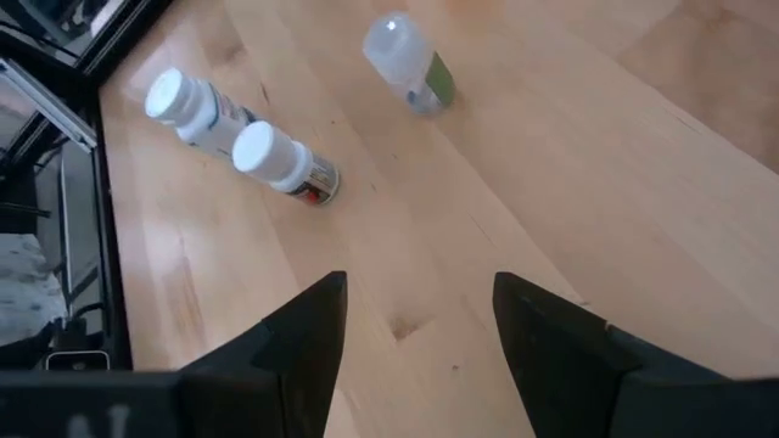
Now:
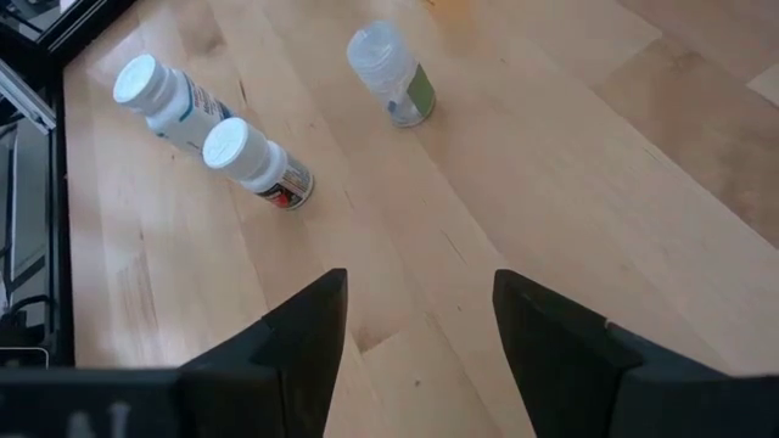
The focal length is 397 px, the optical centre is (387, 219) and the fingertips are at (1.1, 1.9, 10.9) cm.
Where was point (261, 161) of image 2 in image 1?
[288, 162]
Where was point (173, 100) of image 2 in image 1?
[201, 110]
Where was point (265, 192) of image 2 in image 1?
[294, 191]
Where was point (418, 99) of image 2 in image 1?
[437, 87]
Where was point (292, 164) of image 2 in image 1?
[318, 162]
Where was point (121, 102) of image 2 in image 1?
[153, 117]
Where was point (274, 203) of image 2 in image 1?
[303, 201]
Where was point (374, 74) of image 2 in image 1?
[391, 66]
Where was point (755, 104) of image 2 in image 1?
out of view
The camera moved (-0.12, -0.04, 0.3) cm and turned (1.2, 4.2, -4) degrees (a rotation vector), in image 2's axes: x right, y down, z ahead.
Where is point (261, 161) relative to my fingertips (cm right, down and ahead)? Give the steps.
Match in image 1: (288, 162)
Lens distortion: small
With the camera's turn undone = (288, 162) rotated by (-1.2, -4.2, 4) degrees = (261, 161)
Parallax in x = 261 - 261 = 0 px, too small to triangulate
Depth ≈ 23.2 cm
Right of the camera = (x - centre x) × depth / focal length = (261 - 387) × 23.2 / 397 = -7.4 cm
Down from the camera = (y - centre y) × depth / focal length = (161 - 219) × 23.2 / 397 = -3.4 cm
Offset = (right, down, depth) - fingertips = (-7.4, -3.4, 23.2) - (1.1, 1.9, 10.9) = (-8.5, -5.3, 12.3) cm
Between the fingers? no
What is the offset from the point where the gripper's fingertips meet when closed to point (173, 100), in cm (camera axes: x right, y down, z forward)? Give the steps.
Match in image 1: (201, 110)
Lens distortion: small
With the camera's turn undone = (201, 110) rotated by (-1.2, -4.2, 4) degrees = (174, 101)
Parallax in x = 174 - 173 = 1 px, too small to triangulate
Depth ≈ 26.7 cm
Right of the camera = (x - centre x) × depth / focal length = (173 - 387) × 26.7 / 397 = -14.4 cm
Down from the camera = (y - centre y) × depth / focal length = (100 - 219) × 26.7 / 397 = -8.0 cm
Offset = (right, down, depth) - fingertips = (-14.4, -8.0, 26.7) - (1.1, 1.9, 10.9) = (-15.5, -9.9, 15.8) cm
Between the fingers? no
